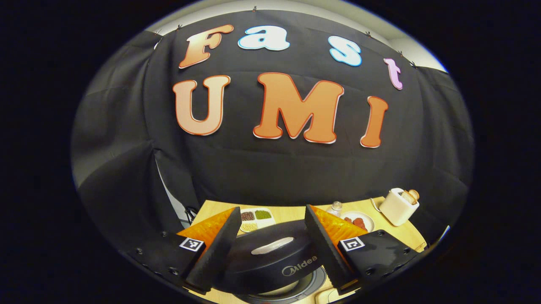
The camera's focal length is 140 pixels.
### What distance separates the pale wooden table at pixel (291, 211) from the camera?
55.2 cm

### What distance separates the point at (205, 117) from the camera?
44.8 cm

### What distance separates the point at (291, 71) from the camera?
39.4 cm

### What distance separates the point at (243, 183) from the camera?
55.0 cm

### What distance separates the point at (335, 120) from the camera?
46.3 cm

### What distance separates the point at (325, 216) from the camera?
11.2 cm

